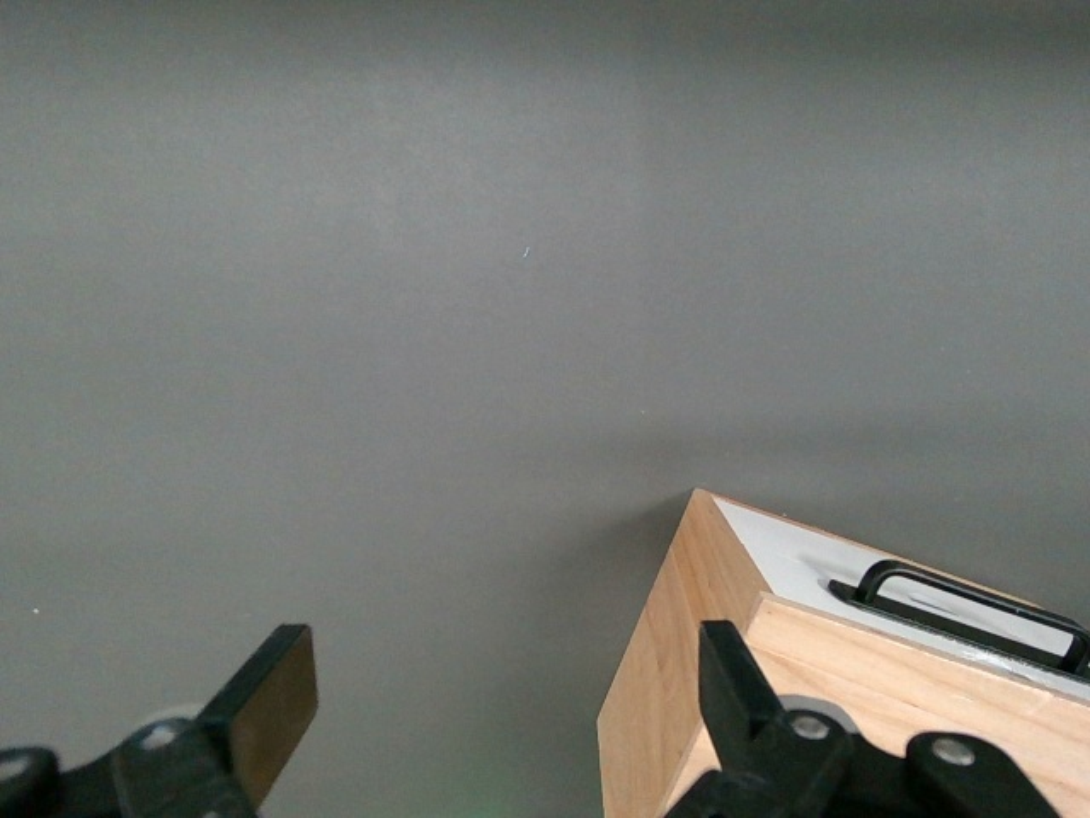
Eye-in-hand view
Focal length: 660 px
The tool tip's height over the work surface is 42.4 centimeters.
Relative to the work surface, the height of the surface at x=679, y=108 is 0.0 centimeters.
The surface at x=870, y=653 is 21.4 centimeters above the work surface.
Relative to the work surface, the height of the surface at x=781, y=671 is 21.3 centimeters.
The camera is 57.0 centimeters above the work surface.
